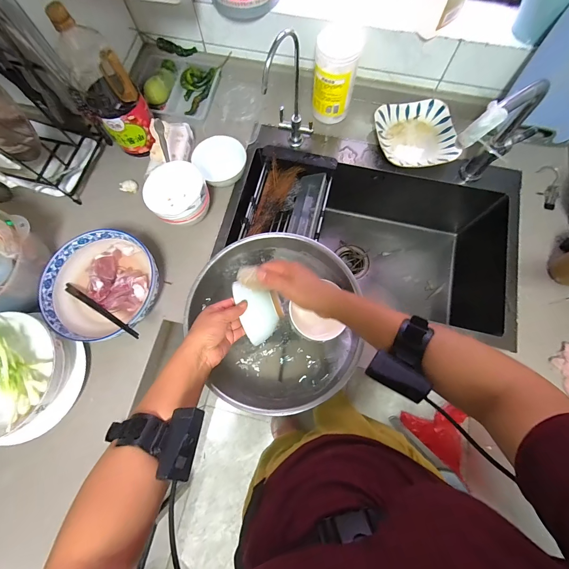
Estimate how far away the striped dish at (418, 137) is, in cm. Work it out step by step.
Endpoints: (375, 134), (457, 134)
Physical span ≈ 20.4 cm
Span in the image = 457 − 375 = 82 px
Focal length ≈ 290 px
Distance = focal length × physical span / span in the image = 290 × 20.4 / 82 = 72.1 cm
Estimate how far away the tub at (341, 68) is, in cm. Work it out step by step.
Endpoints: (343, 23), (327, 124)
Physical span ≈ 24.1 cm
Span in the image = √((343 − 327)² + (124 − 23)²) = 102 px
Distance = focal length × physical span / span in the image = 290 × 24.1 / 102 = 68.5 cm
